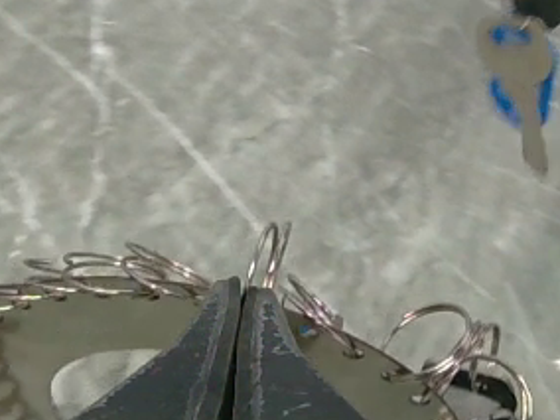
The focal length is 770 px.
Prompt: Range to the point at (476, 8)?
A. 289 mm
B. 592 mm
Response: B

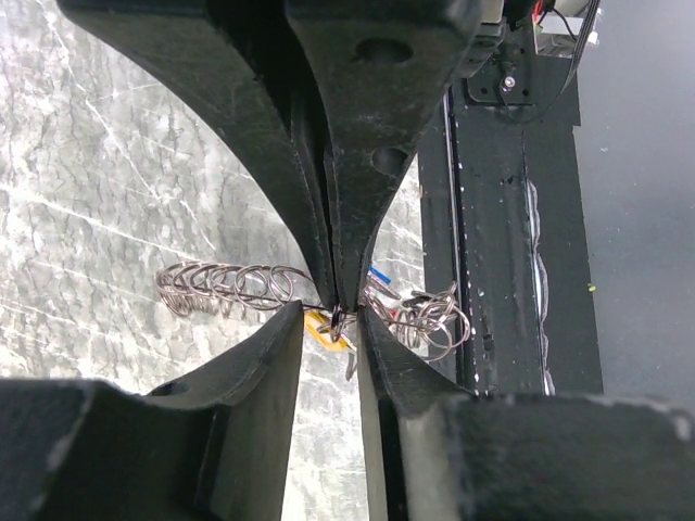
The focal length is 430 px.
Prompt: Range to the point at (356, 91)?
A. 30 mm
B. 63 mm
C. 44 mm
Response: B

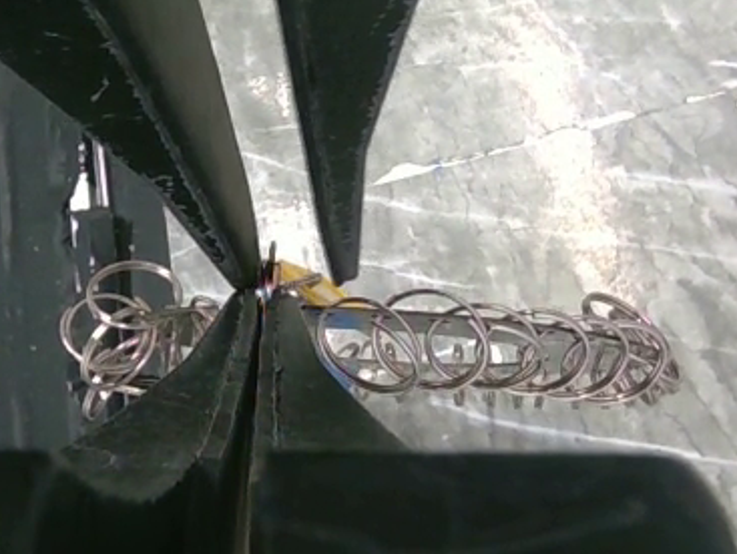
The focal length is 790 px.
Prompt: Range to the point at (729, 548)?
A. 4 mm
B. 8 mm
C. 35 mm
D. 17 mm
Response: C

